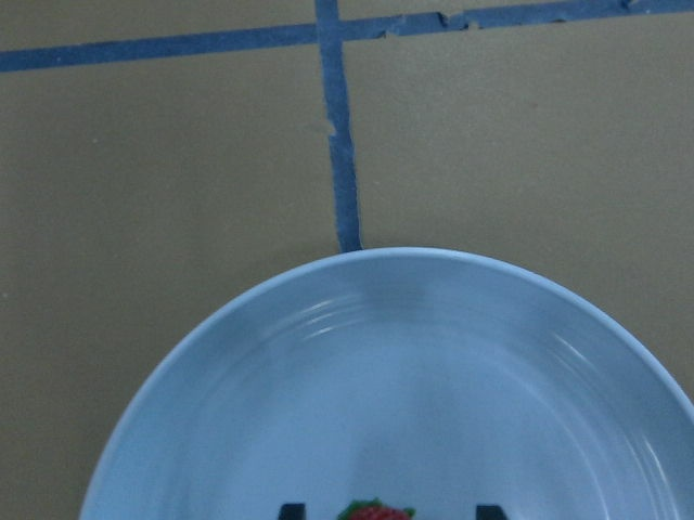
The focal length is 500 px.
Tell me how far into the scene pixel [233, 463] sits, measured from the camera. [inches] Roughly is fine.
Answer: 7
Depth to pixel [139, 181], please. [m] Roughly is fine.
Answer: 0.20
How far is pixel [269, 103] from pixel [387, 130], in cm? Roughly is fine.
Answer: 5
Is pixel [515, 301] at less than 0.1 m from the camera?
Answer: nope
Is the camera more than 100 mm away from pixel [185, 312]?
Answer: yep
